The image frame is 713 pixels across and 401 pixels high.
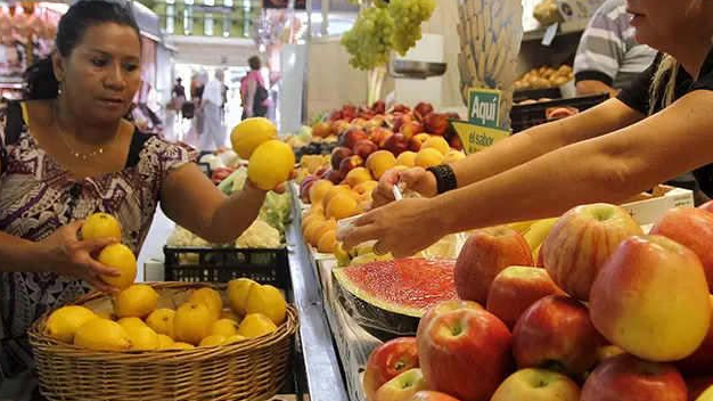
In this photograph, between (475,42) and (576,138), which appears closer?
(576,138)

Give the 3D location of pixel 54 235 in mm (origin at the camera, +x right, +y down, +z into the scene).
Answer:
(-788, 92, 1986)

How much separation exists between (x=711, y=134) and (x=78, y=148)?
190 cm

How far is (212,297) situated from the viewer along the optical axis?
207 centimetres

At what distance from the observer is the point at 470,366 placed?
800 millimetres

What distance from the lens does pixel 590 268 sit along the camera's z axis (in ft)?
2.55

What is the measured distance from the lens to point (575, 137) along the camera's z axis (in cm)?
194

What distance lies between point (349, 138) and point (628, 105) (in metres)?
1.86

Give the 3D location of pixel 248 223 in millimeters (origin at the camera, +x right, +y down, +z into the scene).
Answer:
(-332, 73, 2301)

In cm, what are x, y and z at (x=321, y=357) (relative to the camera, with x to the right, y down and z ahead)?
(-7, 34, 159)

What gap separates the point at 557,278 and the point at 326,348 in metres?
0.94

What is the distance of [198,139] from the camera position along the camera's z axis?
732 inches

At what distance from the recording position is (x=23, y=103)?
2375 mm

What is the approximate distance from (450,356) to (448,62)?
18.6 ft

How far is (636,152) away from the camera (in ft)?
3.77

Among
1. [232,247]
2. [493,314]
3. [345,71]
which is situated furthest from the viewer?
[345,71]

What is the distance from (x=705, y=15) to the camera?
1.46 meters

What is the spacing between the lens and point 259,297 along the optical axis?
1989 millimetres

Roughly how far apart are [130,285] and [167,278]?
1.02m

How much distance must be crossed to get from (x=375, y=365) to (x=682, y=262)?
51cm

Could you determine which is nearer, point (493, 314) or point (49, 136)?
point (493, 314)

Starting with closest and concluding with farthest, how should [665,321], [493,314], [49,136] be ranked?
[665,321] → [493,314] → [49,136]

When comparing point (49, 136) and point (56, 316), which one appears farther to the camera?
point (49, 136)
